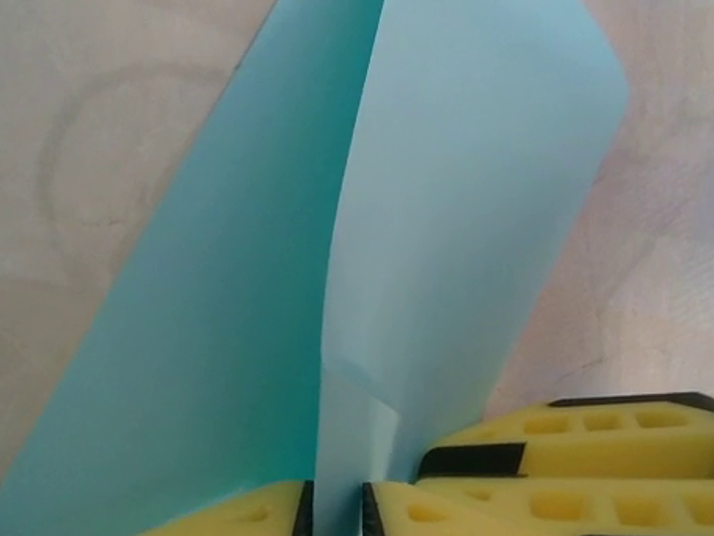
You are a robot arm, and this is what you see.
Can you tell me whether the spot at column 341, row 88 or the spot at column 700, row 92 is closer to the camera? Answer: the spot at column 341, row 88
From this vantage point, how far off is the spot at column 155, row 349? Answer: about 3.3 inches
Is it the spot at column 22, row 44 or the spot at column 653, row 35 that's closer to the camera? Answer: the spot at column 22, row 44
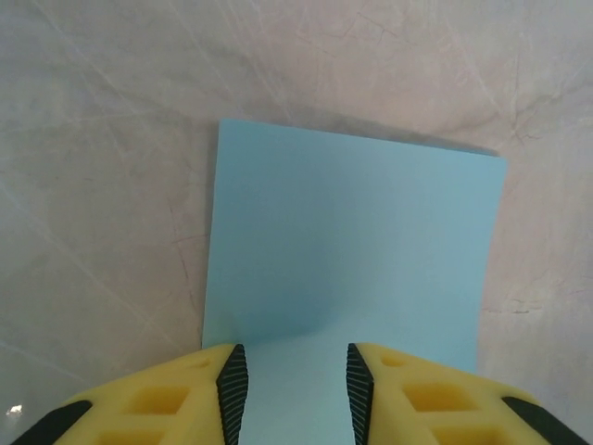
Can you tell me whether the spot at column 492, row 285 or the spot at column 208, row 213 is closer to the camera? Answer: the spot at column 208, row 213
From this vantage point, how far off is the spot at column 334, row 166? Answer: about 3.8 inches
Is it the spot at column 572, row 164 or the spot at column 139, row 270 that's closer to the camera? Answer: the spot at column 139, row 270
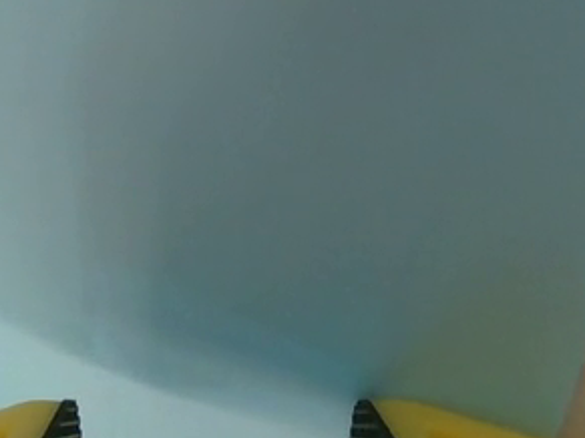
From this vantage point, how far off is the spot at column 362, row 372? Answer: about 3.7 inches
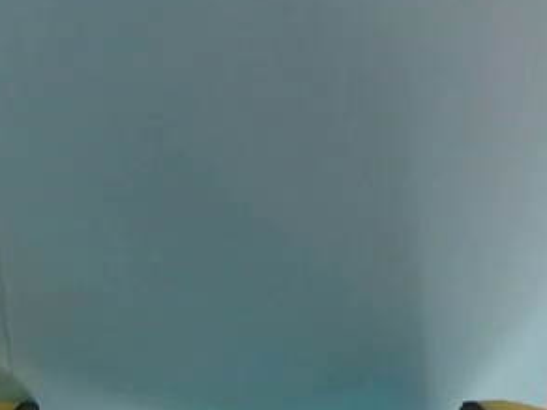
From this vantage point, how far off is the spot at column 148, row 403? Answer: about 4.0 inches
